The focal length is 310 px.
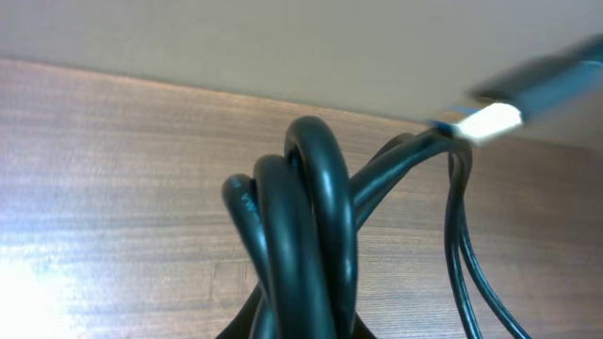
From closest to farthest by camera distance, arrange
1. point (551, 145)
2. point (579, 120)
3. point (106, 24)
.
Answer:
point (106, 24)
point (579, 120)
point (551, 145)

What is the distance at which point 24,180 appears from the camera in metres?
0.343

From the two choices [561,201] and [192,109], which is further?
[561,201]

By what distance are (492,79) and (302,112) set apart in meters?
0.346

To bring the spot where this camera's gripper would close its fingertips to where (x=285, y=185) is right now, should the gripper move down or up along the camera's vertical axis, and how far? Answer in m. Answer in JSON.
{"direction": "up", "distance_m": 0.030}

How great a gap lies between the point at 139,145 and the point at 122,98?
0.290 feet

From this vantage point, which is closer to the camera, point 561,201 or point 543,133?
point 561,201

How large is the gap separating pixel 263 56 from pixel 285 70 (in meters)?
0.044

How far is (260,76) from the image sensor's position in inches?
19.48

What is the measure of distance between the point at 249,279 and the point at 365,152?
28.8 centimetres

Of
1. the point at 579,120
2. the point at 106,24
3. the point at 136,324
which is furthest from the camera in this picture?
the point at 579,120

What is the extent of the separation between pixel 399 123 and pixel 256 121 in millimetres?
283

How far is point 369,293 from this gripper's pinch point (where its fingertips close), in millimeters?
335

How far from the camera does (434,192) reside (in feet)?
1.724

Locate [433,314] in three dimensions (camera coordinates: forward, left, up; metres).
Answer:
(0.404, -0.176, -0.193)

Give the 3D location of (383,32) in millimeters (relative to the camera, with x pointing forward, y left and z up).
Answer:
(446, -121, 203)

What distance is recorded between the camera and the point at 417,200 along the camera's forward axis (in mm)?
504

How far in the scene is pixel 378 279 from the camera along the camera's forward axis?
0.408m

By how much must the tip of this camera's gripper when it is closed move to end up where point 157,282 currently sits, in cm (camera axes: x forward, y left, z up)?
(23.3, 15.5, -8.7)

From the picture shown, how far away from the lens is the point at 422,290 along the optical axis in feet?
1.370

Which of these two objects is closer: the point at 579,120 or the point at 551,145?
the point at 579,120

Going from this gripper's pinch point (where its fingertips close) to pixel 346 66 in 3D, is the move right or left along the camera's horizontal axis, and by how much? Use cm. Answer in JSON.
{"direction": "right", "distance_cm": 7.3}

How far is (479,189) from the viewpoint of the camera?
1.848 ft

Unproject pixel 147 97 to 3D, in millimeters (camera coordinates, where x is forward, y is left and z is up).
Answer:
(454, 231, 109)

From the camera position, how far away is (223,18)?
407 mm

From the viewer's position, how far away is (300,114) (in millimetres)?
531

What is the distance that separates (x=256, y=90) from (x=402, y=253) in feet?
1.144
